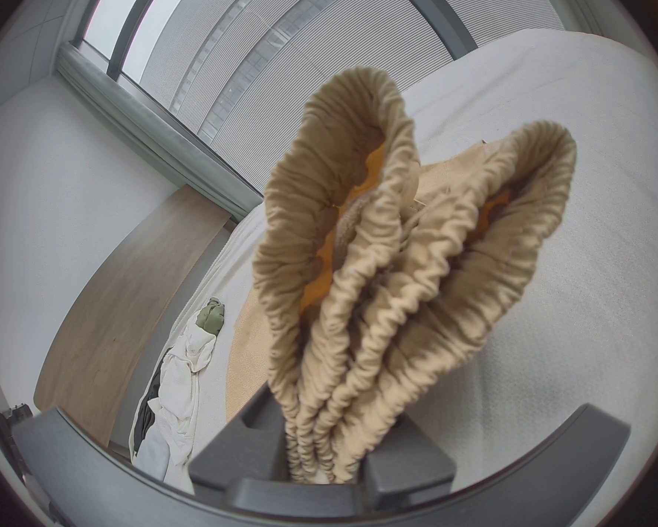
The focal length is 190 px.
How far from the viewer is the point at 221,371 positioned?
23.0 cm

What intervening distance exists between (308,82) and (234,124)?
19.32 inches

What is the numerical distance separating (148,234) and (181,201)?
31.3cm

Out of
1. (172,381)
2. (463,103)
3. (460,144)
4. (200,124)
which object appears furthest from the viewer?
(200,124)

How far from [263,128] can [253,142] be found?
109mm

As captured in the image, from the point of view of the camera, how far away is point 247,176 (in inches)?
44.82

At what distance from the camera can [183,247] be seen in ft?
2.954

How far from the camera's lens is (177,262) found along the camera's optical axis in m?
0.845

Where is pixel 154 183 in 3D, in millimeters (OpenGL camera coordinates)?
(-1144, 520, -922)

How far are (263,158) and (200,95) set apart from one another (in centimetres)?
57.1

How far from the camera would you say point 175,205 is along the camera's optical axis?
3.055ft

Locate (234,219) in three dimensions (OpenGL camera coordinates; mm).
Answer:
(-662, 303, -1247)

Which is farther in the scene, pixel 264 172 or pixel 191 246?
pixel 264 172

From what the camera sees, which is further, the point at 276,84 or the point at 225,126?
the point at 225,126

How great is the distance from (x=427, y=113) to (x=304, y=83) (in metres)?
0.823

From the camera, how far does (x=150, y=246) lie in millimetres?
760

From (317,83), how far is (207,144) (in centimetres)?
78.1

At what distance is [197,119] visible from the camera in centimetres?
85.2

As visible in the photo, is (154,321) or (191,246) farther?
(191,246)

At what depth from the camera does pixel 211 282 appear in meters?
0.647

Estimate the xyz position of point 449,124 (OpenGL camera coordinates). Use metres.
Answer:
(0.163, 0.183, -0.197)

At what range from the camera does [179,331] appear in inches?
23.22

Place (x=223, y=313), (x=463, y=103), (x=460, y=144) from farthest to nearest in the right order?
(x=223, y=313) > (x=463, y=103) > (x=460, y=144)
